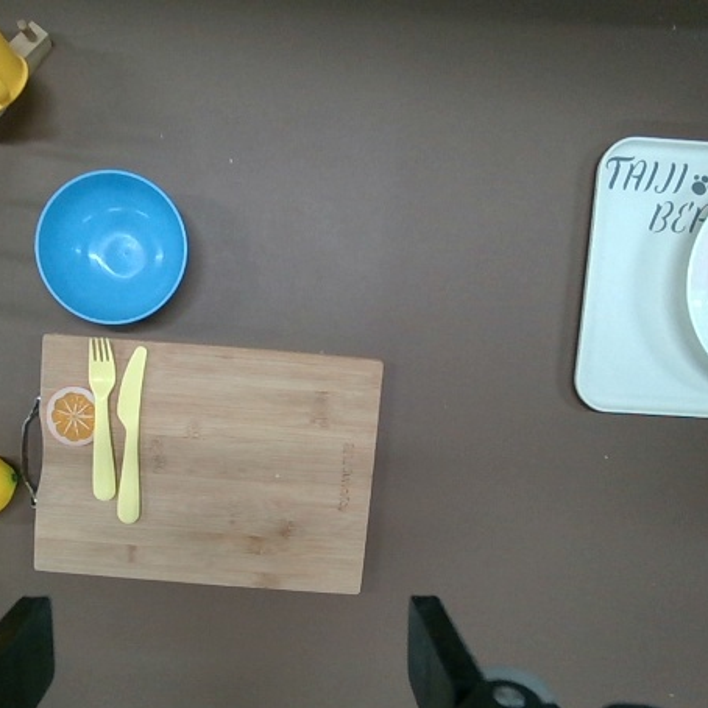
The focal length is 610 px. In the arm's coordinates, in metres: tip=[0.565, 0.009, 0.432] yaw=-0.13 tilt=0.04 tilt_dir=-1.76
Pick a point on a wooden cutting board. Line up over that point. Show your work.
Wooden cutting board: at (256, 437)
Spot straight below the gripper: (261, 387)
Gap right in the image ≈ -0.006 m
Gap up in the image ≈ -0.049 m
Image right, in the arm's axes = (cos(yaw), sin(yaw)) = (cos(-0.13), sin(-0.13)) = (0.992, -0.130)
Image up, in the arm's axes = (-sin(yaw), cos(yaw)) = (0.130, 0.992)
Move = gap right · image right + gap up · image up = -0.006 · (0.992, -0.130) + (-0.049) · (0.130, 0.992) = (-0.012, -0.048) m
Goal = tip + move = (0.565, 0.009) + (-0.012, -0.048) = (0.553, -0.039) m
Length of the move = √((-0.012)² + (-0.048)²) = 0.049 m
Lined up to begin with (within 0.02 m)? 0.049 ≥ 0.02, so no
